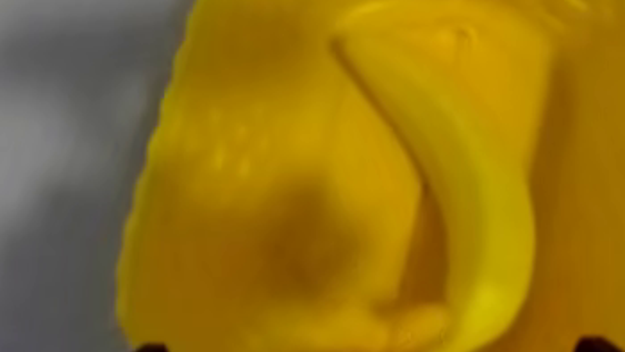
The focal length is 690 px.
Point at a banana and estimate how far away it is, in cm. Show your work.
Location: (474, 177)
Edge pixels: (417, 51), (480, 346)
Span in the image = sqrt((480 - 417)^2 + (346 - 51)^2) = 302 px
True span ≈ 14.1 cm
Depth = focal length * true span / span in the image = 690 * 14.1 / 302 = 32.2 cm
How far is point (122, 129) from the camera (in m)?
0.341
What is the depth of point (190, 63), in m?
0.232
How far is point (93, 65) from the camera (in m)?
0.343
